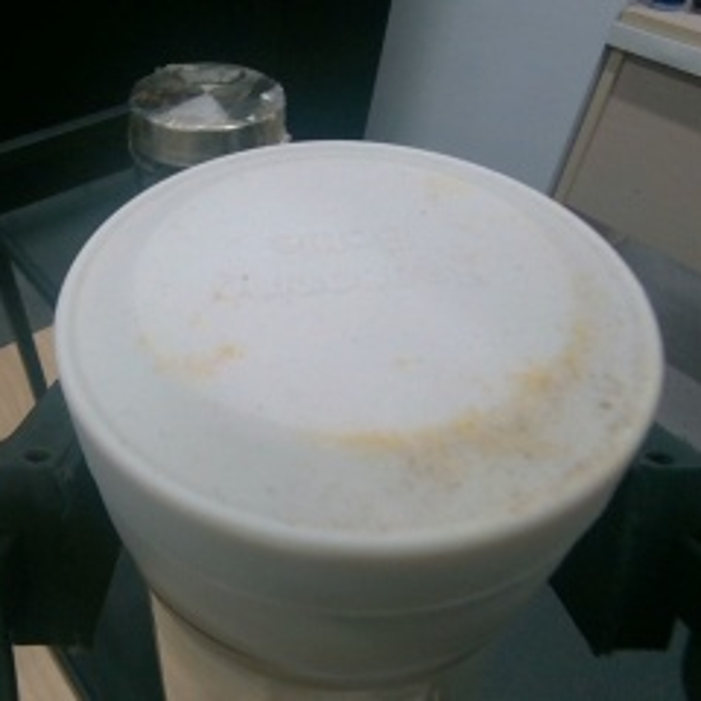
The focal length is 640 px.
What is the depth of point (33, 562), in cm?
7.5
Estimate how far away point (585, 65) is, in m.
1.300
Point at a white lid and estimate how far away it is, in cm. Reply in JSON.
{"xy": [360, 360], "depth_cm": 6.2}
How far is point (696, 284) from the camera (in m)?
1.773
